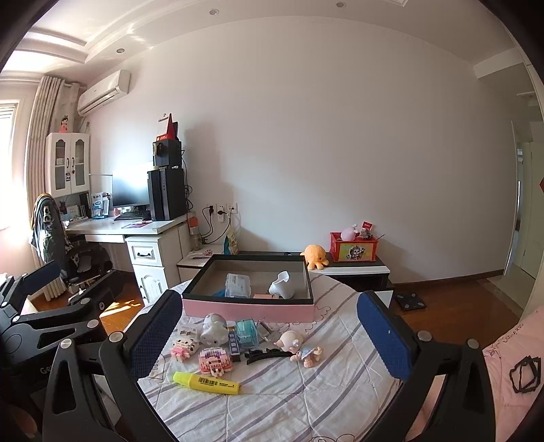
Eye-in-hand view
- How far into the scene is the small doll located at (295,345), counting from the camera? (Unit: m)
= 0.29
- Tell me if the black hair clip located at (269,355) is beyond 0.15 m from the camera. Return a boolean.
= true
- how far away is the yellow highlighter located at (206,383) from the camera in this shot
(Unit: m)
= 0.24
